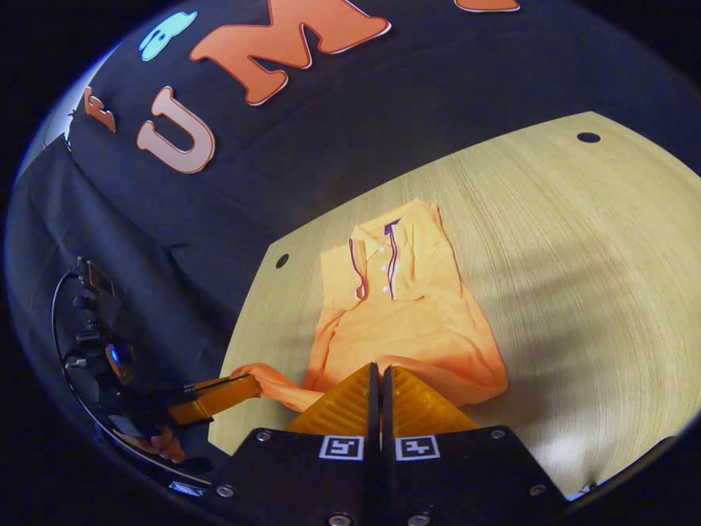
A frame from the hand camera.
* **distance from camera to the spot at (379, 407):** 9.8 cm
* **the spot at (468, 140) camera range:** 48.2 cm
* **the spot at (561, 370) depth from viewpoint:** 15.0 cm
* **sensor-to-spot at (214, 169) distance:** 59.7 cm
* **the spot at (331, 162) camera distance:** 57.9 cm
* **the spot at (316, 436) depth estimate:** 6.8 cm
